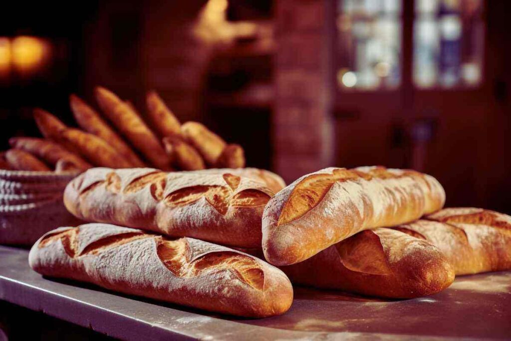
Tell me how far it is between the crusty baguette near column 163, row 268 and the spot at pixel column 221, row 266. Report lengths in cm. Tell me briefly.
Estimated: 7.2 cm.
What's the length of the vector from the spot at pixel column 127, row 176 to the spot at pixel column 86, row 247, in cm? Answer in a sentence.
They're about 12.3 cm apart.
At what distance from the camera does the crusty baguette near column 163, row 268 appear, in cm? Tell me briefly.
Close to 105.8 cm.
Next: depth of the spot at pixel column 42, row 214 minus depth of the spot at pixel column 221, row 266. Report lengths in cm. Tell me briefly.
24.1 cm farther.
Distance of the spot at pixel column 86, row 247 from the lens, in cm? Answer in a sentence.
It's 113.3 cm away.
